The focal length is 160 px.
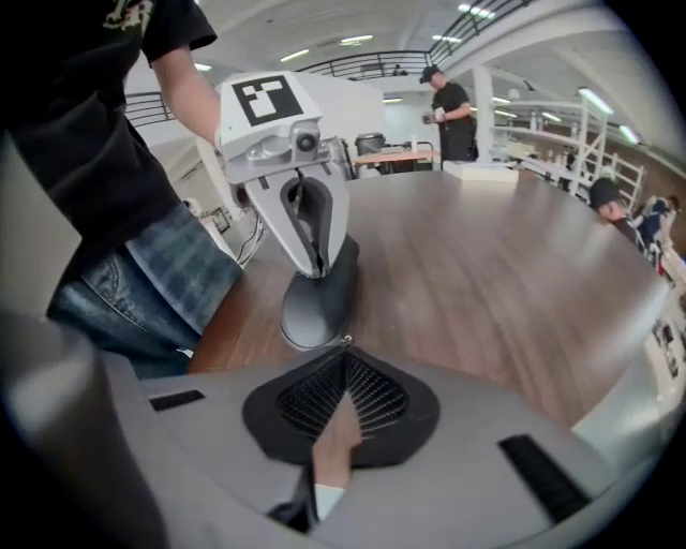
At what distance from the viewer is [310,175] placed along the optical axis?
16.3cm

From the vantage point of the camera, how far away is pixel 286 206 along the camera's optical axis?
0.494 feet

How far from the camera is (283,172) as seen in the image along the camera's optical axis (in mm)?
150

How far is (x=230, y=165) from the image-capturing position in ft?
0.427

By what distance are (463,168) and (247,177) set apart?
2.546ft

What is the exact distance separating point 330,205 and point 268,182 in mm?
70

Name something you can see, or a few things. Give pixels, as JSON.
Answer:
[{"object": "table", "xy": [472, 273]}, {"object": "case", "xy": [318, 296]}]

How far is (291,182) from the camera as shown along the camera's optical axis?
6.11 inches

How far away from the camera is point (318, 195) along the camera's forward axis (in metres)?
0.179

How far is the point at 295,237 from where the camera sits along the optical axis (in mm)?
152

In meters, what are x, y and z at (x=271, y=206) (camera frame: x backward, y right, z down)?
(-0.142, -0.071, -0.062)

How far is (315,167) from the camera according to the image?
0.544 ft

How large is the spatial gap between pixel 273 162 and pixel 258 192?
3.8 centimetres

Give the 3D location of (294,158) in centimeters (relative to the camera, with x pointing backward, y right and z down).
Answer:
(-15.0, -5.5, -12.1)
